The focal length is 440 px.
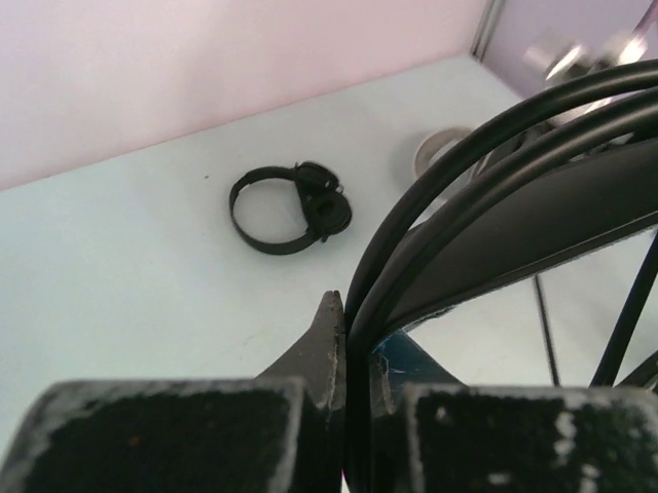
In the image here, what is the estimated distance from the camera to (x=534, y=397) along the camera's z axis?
0.033 m

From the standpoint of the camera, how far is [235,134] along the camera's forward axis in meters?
0.788

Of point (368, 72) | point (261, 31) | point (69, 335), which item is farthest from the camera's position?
point (368, 72)

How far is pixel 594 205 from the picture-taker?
0.276 ft

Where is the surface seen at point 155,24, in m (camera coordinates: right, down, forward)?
(-0.237, -0.306, 0.626)

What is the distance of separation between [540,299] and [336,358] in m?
0.623

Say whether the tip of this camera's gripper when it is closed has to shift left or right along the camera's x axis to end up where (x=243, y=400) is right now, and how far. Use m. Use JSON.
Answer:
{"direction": "left", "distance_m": 0.017}

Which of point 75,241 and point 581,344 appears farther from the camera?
point 75,241

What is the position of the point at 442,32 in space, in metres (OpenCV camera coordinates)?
(0.240, -0.452, 0.911)

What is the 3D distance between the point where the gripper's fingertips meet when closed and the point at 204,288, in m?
0.502

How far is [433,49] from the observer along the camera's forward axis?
0.941 meters

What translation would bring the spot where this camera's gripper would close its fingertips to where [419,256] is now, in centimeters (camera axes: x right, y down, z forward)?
(0.8, -1.6, -5.9)

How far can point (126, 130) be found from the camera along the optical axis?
724mm

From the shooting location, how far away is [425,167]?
0.729 metres

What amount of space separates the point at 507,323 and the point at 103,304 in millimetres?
547

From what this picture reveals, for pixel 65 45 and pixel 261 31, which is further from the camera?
pixel 261 31

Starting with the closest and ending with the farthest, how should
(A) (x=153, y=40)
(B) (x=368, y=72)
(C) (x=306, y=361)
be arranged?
1. (C) (x=306, y=361)
2. (A) (x=153, y=40)
3. (B) (x=368, y=72)

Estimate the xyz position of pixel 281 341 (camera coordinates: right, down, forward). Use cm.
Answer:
(-6.1, 12.3, 58.0)

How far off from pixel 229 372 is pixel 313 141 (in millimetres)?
427

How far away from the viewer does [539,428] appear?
0.031 metres

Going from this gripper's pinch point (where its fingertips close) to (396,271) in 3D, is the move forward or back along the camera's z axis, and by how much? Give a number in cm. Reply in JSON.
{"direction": "back", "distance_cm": 5.7}

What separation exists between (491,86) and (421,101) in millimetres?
182

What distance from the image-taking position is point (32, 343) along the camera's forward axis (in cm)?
56.1

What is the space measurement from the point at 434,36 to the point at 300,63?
31.7 cm

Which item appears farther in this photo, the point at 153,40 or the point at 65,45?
the point at 153,40

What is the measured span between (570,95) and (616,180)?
0.021m

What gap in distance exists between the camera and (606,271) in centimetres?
67.2
